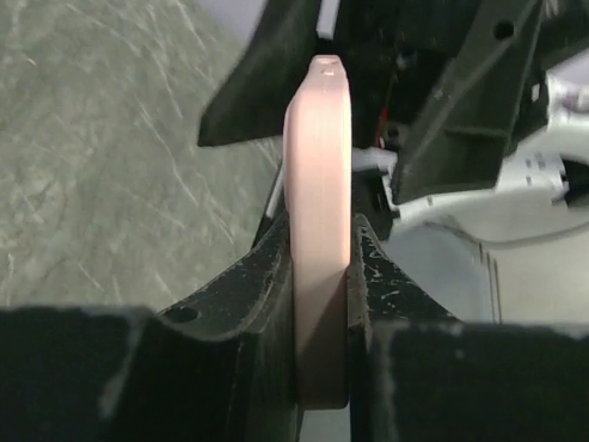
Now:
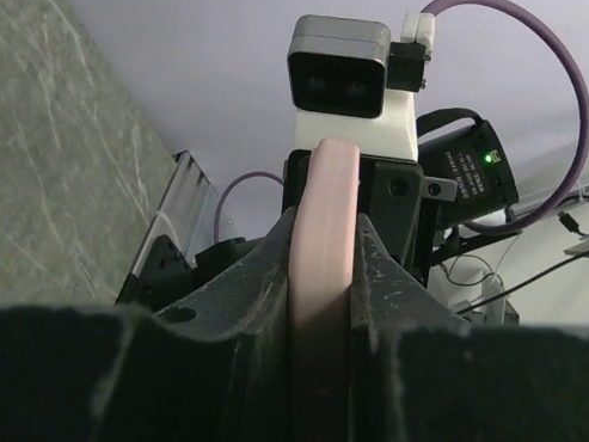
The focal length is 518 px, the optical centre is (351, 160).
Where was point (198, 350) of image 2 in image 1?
on the gripper
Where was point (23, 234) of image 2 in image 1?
[161, 200]
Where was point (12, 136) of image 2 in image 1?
[138, 117]
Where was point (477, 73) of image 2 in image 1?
out of view
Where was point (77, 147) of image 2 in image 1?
[197, 112]
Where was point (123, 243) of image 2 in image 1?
[254, 189]
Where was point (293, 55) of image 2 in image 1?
moved
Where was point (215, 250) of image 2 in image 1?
hidden
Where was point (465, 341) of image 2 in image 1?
on the gripper
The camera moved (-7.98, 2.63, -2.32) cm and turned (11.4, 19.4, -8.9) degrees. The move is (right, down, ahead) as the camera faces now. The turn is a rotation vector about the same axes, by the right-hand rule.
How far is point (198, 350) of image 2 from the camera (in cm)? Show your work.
Same point in image 1: it moves with the camera, so can't triangulate
Estimated depth ≈ 4.3 cm
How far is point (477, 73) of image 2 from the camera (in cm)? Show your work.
Same point in image 1: out of view, so can't triangulate
Estimated depth ≈ 78.4 cm
